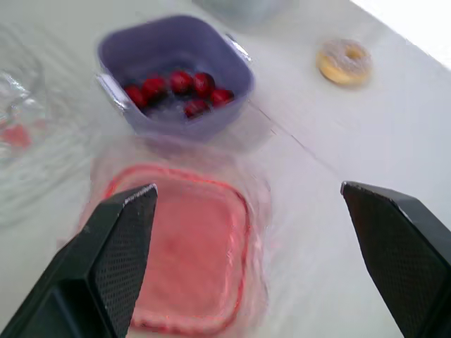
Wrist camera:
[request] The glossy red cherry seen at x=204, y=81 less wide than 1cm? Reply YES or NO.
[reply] NO
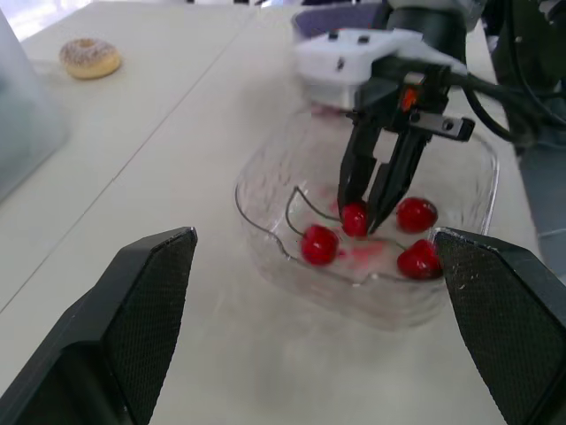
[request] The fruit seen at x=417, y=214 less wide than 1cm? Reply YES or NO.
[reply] NO
